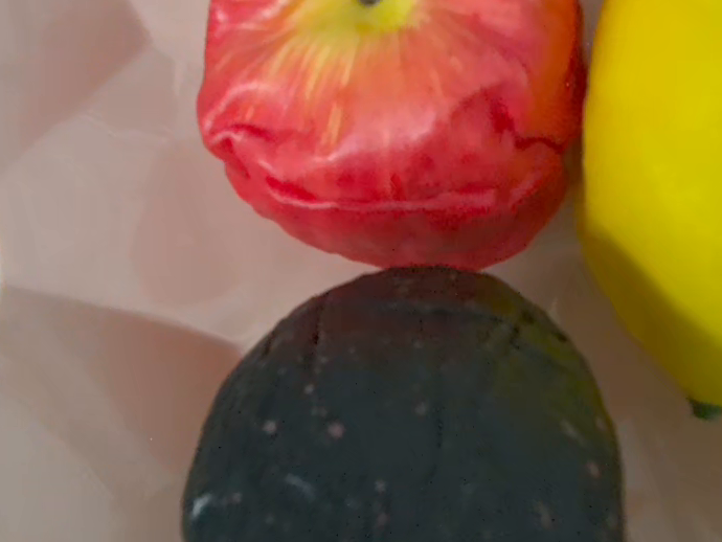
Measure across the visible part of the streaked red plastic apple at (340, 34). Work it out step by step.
Real span: about 5.7 cm
Opposite edges: (207, 21), (582, 58)
Span in pixels = sqrt((582 - 207)^2 + (58 - 21)^2) = 377 px
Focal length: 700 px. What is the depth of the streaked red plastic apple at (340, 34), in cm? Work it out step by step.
Depth = focal length * real span / span in pixels = 700 * 5.7 / 377 = 10.6 cm
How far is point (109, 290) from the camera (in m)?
0.146
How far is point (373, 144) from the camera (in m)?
0.100
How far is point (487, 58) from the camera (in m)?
0.096
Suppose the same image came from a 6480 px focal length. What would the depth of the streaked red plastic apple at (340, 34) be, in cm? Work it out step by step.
Depth = focal length * real span / span in pixels = 6480 * 5.7 / 377 = 98.0 cm
